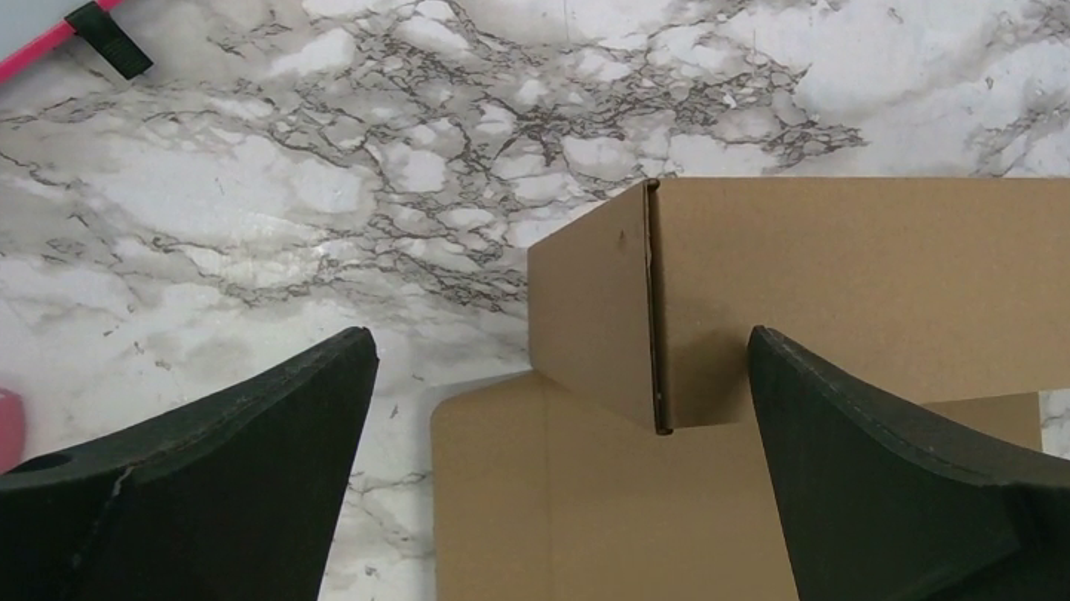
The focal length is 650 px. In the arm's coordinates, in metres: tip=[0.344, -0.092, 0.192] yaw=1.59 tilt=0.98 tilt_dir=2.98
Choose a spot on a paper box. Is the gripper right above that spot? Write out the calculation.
Paper box: at (980, 290)
Spot straight below the gripper: (481, 325)
Error right in the image ≈ 0.112 m
Error up in the image ≈ 0.012 m
Image right, in the arm's axes = (cos(yaw), sin(yaw)) = (cos(1.59), sin(1.59)) = (-0.019, 1.000)
Image up, in the arm's axes = (-sin(yaw), cos(yaw)) = (-1.000, -0.019)
Move = error right · image right + error up · image up = 0.112 · (-0.019, 1.000) + 0.012 · (-1.000, -0.019) = (-0.014, 0.112) m
New position = tip + move = (0.344, -0.092) + (-0.014, 0.112) = (0.330, 0.020) m
Distance to move = √((-0.014)² + 0.112²) = 0.113 m
Lined up (within 0.02 m)? 0.113 ≥ 0.02, so no
